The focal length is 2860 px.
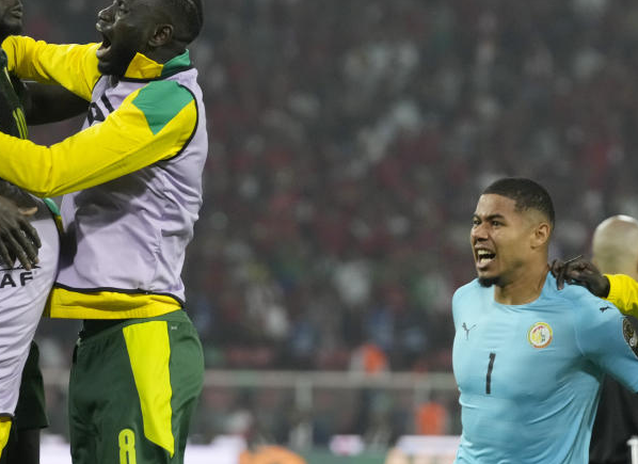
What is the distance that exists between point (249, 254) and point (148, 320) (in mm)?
30526

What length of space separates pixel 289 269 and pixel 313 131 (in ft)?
17.8

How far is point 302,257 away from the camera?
40690 millimetres

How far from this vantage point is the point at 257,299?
127 ft

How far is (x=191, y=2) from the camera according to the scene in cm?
984

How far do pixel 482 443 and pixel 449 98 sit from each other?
38.1m

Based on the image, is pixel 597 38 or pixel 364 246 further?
pixel 597 38

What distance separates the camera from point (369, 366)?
36883 mm

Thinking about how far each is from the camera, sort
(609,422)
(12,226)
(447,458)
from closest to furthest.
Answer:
(12,226)
(609,422)
(447,458)

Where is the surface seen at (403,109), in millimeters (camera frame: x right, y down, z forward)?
(1386, -2006, 46843)

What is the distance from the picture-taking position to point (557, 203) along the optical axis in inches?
1758

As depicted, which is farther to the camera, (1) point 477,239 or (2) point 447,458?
(2) point 447,458

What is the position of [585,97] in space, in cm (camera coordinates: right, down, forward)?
(443, -224, 4782)

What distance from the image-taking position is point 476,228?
32.6 feet

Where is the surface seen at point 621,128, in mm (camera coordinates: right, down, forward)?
(4976, -1703, 47231)

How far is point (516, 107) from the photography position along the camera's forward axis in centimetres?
4717

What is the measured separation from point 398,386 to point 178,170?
23.4 metres

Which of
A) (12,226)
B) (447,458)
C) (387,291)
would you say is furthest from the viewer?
(387,291)

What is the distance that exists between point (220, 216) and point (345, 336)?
3109 millimetres

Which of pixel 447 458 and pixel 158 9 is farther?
pixel 447 458

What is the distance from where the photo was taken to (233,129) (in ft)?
143

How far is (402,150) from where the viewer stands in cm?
4521

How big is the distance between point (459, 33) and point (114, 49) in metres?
40.1
